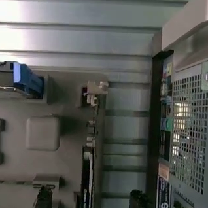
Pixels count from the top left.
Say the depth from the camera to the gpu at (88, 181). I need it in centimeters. Close to 28.6 centimeters.
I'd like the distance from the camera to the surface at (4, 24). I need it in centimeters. About 36.4 centimeters.
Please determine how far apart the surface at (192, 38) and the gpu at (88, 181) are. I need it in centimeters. 18.8 centimeters or so.
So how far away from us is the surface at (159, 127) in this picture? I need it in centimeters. 36.1 centimeters or so.
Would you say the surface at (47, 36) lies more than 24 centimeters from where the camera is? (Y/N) Y.
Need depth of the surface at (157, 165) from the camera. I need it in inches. The surface at (157, 165) sits about 14.1 inches away.
